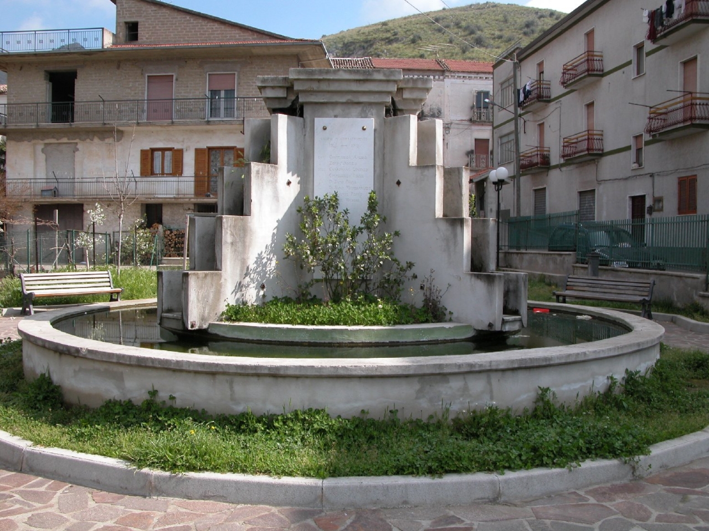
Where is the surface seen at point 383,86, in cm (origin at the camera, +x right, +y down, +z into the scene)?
(33, -208, 712)

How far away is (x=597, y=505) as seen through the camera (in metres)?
4.00

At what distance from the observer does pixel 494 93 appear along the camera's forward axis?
40.0 m

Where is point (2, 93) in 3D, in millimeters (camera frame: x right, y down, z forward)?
(-25748, -12621, 45094)

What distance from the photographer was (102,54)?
32.3 meters

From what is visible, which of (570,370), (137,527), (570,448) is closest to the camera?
(137,527)

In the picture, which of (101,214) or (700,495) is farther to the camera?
(101,214)

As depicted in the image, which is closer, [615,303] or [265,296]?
[265,296]

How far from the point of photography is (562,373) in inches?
202

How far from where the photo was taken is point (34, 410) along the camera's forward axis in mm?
5293

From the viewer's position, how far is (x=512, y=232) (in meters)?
28.1

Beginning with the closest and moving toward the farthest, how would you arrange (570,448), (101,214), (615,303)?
1. (570,448)
2. (615,303)
3. (101,214)

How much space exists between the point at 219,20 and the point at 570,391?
32.0 metres

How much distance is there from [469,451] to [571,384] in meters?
1.43

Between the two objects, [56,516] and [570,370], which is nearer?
[56,516]

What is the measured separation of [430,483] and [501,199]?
36607 millimetres

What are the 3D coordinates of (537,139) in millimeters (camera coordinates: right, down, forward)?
(10158, -7044, 34312)

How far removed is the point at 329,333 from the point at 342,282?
3.01ft

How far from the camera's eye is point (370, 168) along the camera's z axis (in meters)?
7.23

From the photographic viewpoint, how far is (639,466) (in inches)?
174

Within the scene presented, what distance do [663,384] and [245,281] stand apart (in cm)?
444

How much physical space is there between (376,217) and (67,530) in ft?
14.1

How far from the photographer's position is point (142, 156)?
32.5 m
